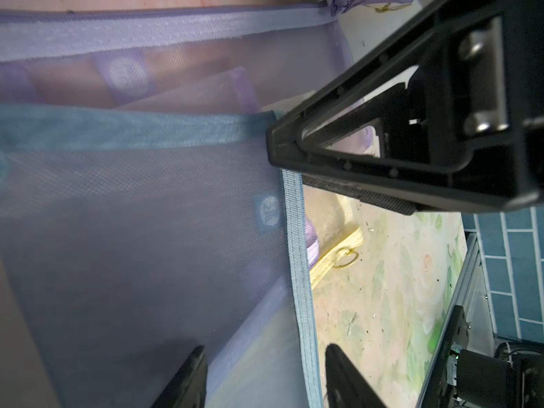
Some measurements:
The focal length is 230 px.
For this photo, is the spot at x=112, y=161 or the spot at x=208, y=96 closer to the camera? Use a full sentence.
Comparing the spot at x=112, y=161 with the spot at x=208, y=96, the nearer to the camera is the spot at x=112, y=161.
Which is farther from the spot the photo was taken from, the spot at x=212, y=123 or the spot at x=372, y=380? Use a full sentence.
Given the spot at x=212, y=123 and the spot at x=372, y=380, the farther one from the lens is the spot at x=372, y=380.
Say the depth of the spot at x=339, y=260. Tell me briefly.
The depth of the spot at x=339, y=260 is 18.7 cm.
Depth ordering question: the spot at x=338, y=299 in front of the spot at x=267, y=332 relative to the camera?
No.
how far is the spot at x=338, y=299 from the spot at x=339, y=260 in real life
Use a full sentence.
Between the spot at x=339, y=260 and the spot at x=338, y=299, the distance is 3.0 cm.
